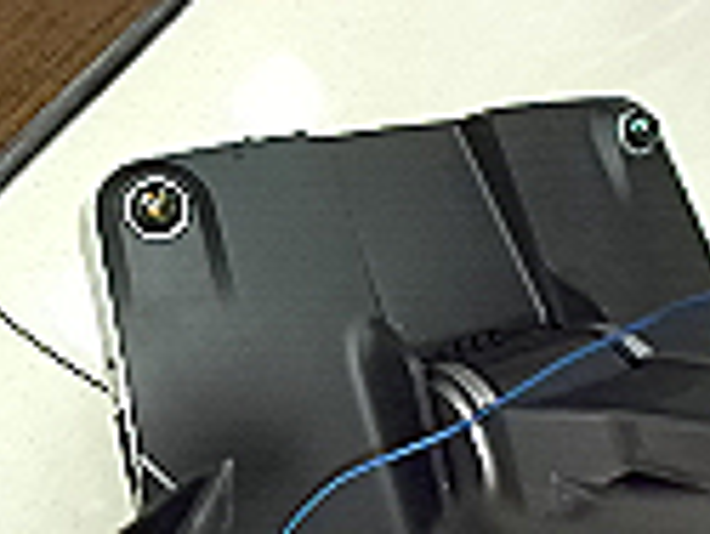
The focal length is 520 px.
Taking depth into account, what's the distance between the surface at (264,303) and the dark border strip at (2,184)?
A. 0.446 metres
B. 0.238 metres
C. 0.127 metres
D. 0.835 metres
A
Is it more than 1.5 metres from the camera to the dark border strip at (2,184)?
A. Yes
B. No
B
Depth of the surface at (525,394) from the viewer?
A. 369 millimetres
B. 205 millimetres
A
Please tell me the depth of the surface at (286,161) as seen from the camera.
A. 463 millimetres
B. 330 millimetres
A
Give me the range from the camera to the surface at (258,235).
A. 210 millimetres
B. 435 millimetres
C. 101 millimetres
B
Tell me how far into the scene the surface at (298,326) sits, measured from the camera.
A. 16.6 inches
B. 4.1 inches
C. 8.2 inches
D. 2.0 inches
A
